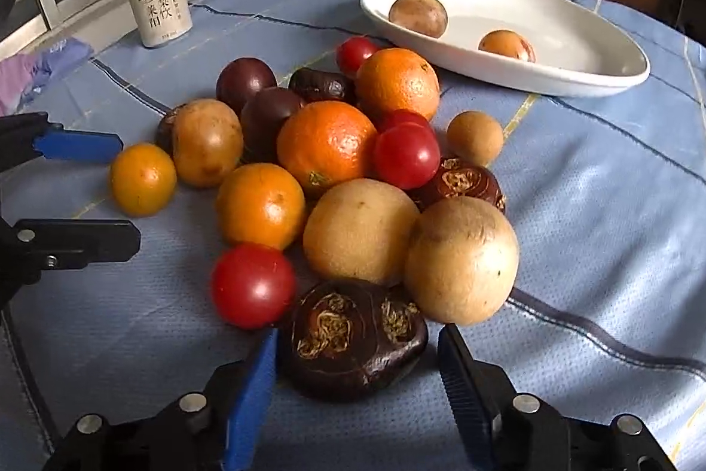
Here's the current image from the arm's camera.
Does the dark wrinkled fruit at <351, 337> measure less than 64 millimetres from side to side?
yep
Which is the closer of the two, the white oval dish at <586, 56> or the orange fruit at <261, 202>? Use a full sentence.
Of the white oval dish at <586, 56> and the orange fruit at <261, 202>, the one in front from the camera's view is the orange fruit.
